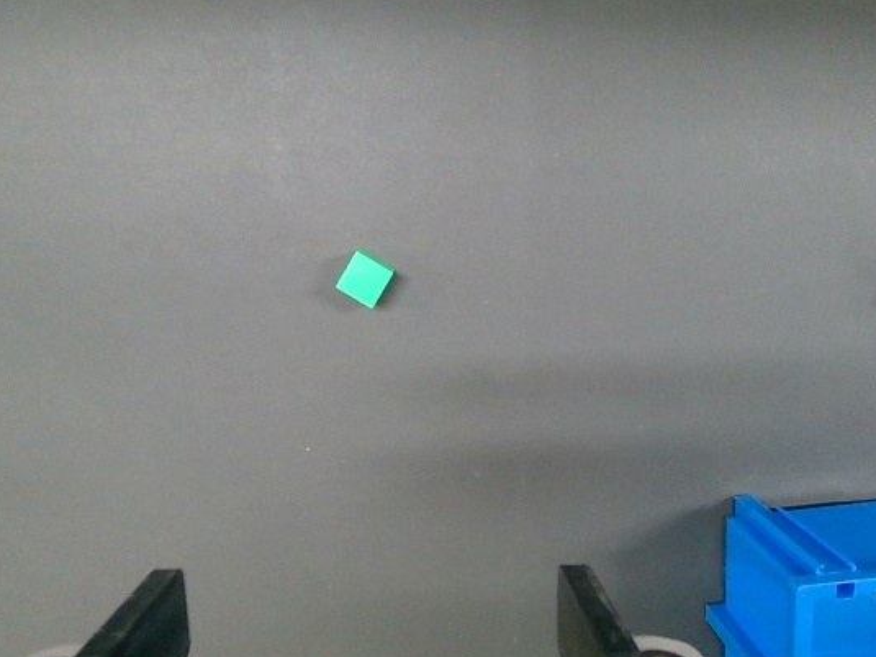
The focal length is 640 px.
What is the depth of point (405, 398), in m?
0.579
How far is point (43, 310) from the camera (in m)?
0.558
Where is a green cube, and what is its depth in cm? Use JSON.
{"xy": [364, 279], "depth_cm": 53.9}
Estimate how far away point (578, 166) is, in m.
0.537
